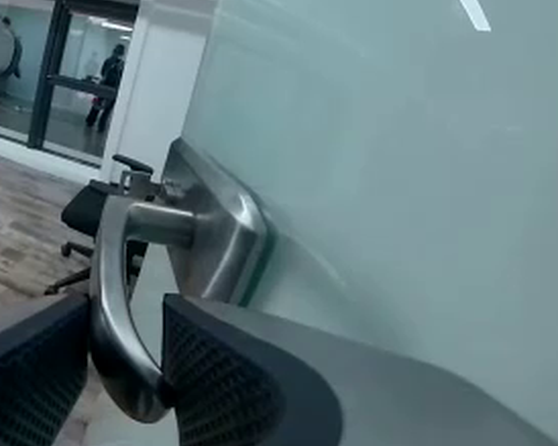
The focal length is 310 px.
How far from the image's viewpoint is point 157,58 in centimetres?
204.9

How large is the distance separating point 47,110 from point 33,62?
51.4 cm

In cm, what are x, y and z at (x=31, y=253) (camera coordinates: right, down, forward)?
(-121.8, 22.8, 124.5)

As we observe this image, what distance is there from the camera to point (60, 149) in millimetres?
2215

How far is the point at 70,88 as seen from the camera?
6.693ft

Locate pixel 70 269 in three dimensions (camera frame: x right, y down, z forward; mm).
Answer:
(-1020, 295, 1340)

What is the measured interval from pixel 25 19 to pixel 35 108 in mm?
910

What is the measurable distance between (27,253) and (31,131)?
1553mm

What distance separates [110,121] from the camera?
210.7cm

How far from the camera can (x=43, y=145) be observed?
213.3cm

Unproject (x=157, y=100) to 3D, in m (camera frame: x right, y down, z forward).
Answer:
(-0.902, -0.958, 2.160)

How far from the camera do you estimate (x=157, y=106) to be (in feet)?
7.14

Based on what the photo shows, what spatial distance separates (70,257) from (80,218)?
0.53 m

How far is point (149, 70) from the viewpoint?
2062mm

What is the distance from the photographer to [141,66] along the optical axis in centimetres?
203.1

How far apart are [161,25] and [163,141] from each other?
37.89 inches

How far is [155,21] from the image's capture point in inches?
76.65
